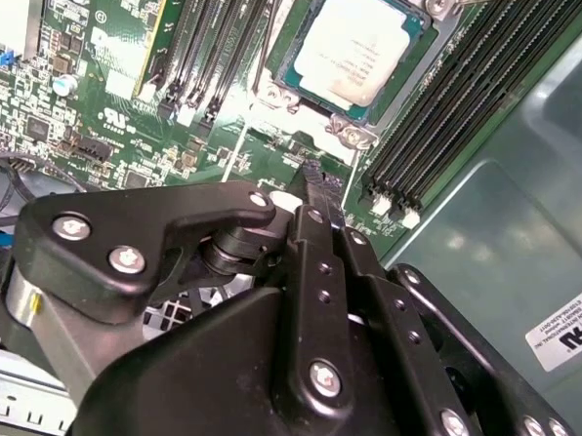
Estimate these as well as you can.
Straight-line distance, the spot at <247, 219> to the spot at <4, 151> (millimeters)? Roughly is fine. Just the number.
193

How much further away from here is the spot at <176, 166> than the spot at <151, 348> (millimeters)? Roughly is fine. Just the number.
161

Along the viewing direction, how far away is the spot at <547, 161> (millimeters)? Roughly is fine. Just the number.
172

which of the spot at <174, 286> and the spot at <190, 336> does the camera see from farther away
spot at <174, 286>

The spot at <247, 219> closer than the spot at <4, 151>? (Y/N)
Y.

